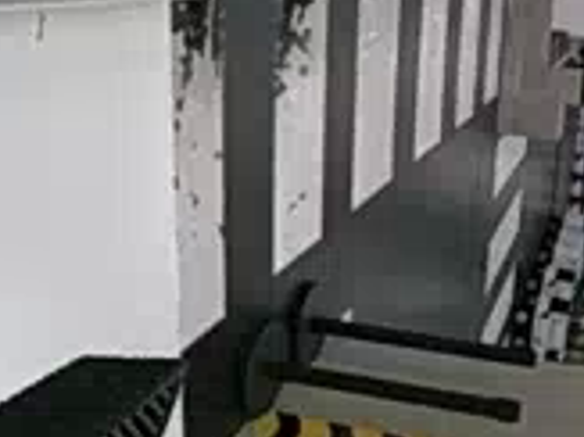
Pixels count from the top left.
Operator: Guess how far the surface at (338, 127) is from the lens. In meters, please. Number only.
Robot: 3.101
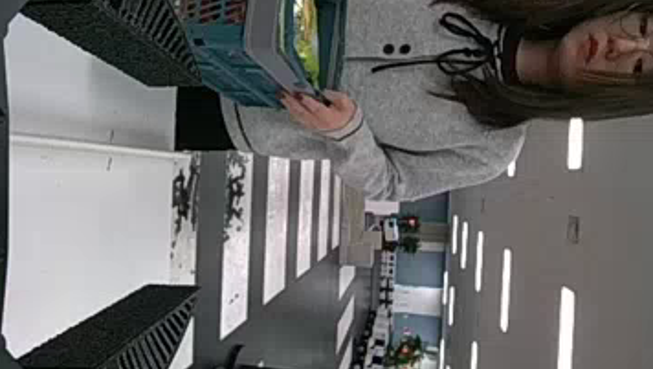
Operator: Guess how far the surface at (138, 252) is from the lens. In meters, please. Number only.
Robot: 0.579
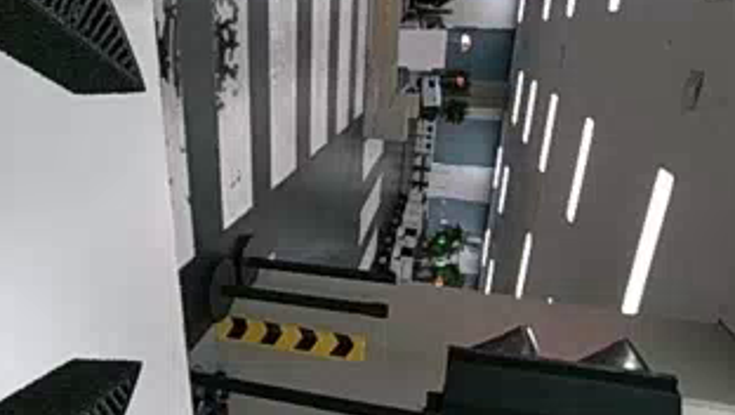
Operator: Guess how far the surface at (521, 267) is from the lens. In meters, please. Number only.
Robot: 9.060
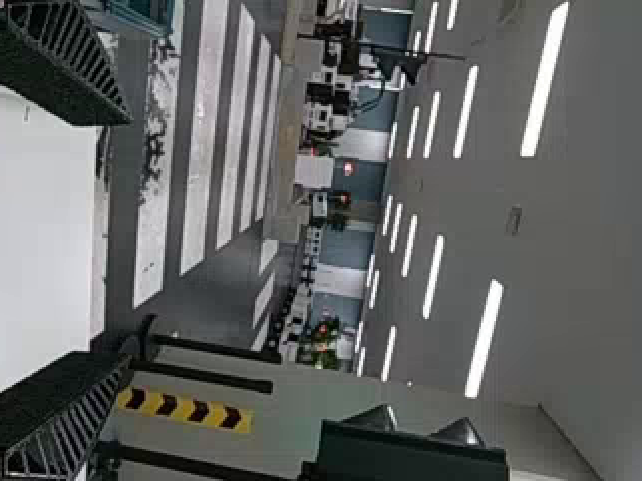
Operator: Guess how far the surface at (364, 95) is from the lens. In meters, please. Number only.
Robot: 13.884
